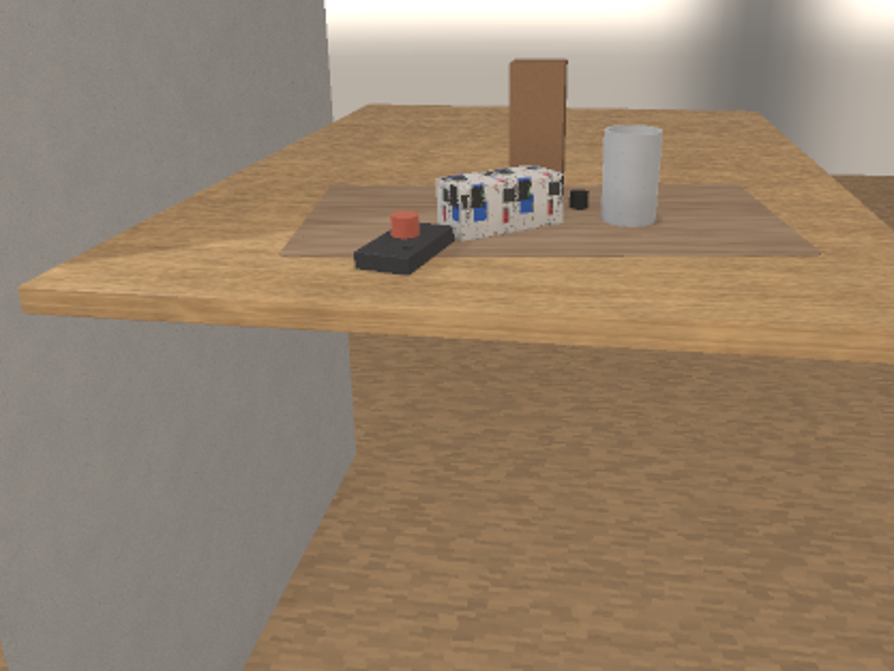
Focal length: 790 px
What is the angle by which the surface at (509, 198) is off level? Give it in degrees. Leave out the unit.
90
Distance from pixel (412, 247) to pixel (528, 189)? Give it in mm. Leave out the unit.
166
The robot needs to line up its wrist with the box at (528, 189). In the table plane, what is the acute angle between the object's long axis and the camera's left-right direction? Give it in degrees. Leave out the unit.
27
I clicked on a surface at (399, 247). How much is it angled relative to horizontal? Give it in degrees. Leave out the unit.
3
